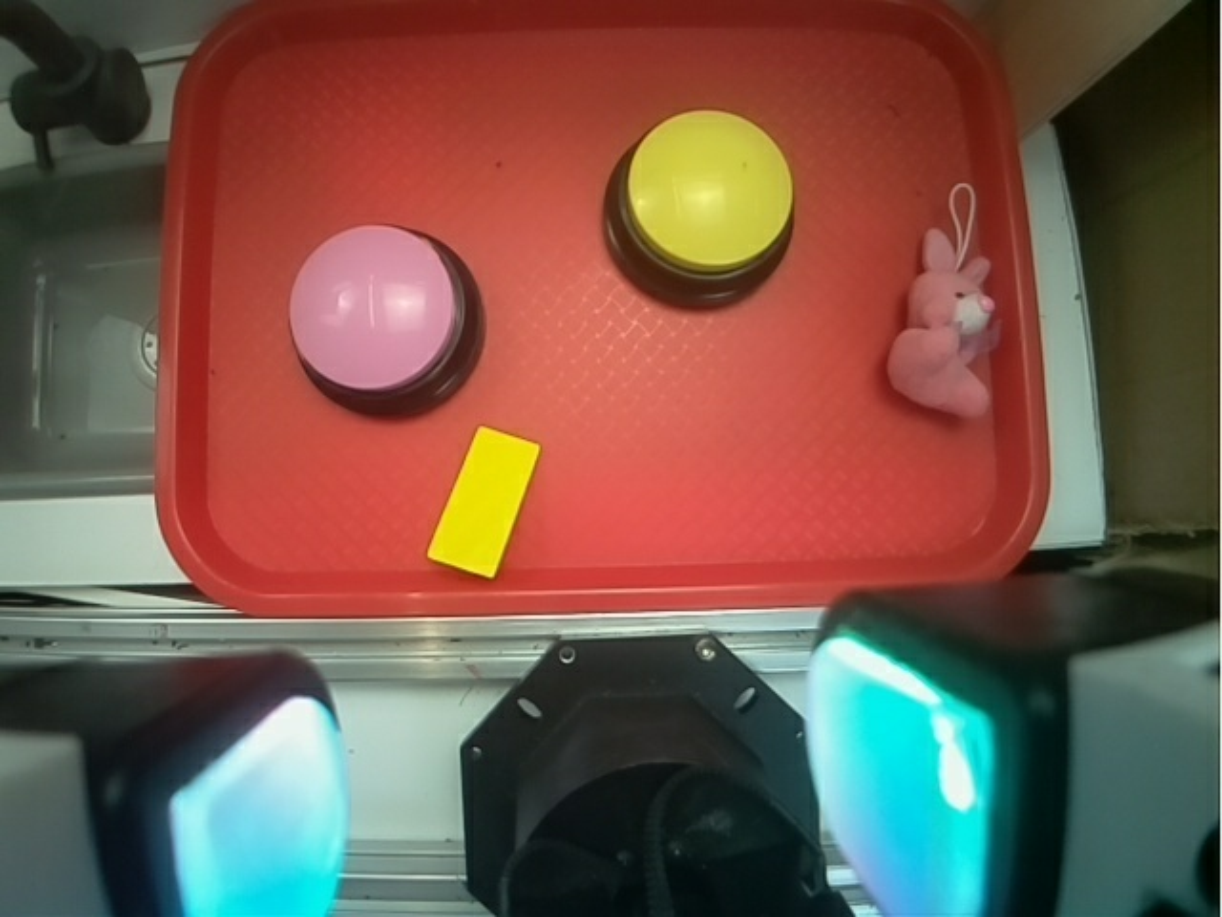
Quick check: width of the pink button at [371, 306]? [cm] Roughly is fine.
Probably around 7 centimetres.
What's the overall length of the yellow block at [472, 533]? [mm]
It's 64 millimetres long.
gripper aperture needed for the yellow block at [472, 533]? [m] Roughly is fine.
Maybe 0.03 metres.
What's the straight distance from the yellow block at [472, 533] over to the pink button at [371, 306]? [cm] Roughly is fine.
I get 11 centimetres.
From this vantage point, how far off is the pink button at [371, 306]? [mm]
Maybe 267 millimetres.
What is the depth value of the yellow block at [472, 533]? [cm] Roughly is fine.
It's 28 centimetres away.
